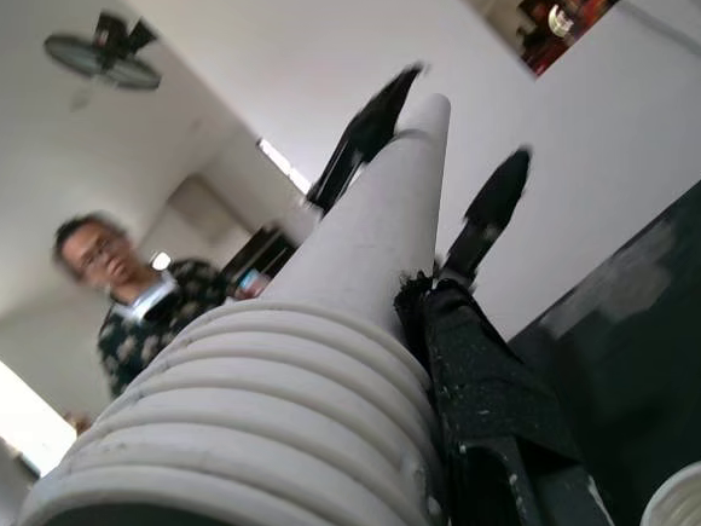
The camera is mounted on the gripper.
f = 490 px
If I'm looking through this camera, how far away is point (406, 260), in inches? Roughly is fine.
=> approximately 5 inches
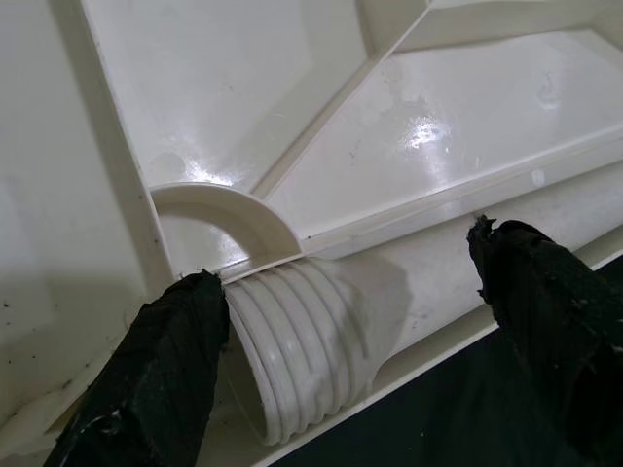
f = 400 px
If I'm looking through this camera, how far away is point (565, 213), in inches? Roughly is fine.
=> approximately 7 inches
